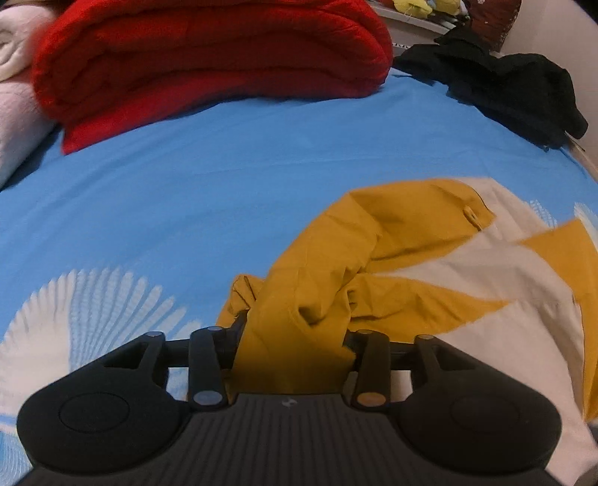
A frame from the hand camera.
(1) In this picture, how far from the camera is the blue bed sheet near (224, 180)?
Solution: 281 mm
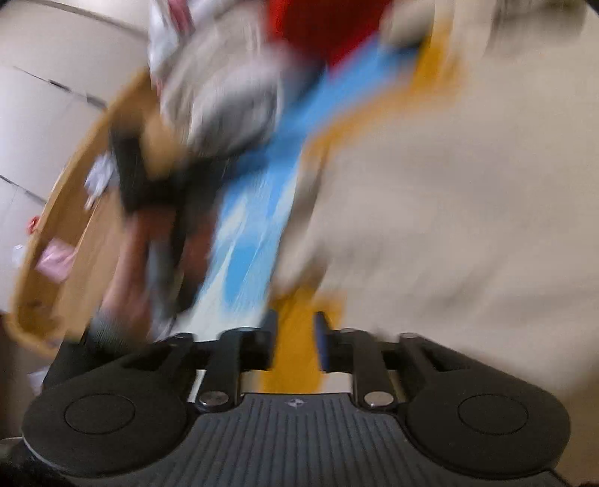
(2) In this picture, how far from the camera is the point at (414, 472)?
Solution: 33 mm
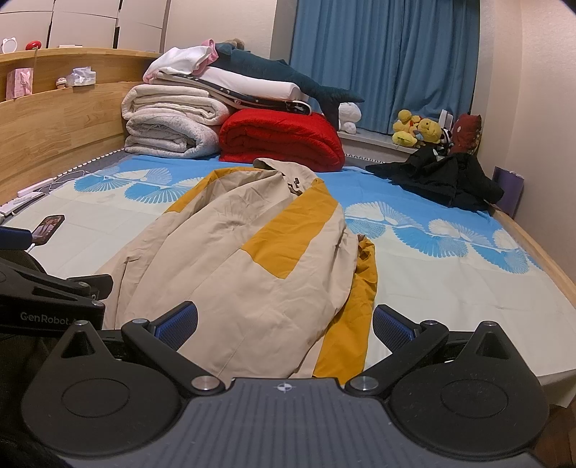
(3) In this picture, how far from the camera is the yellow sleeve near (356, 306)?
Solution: 407 mm
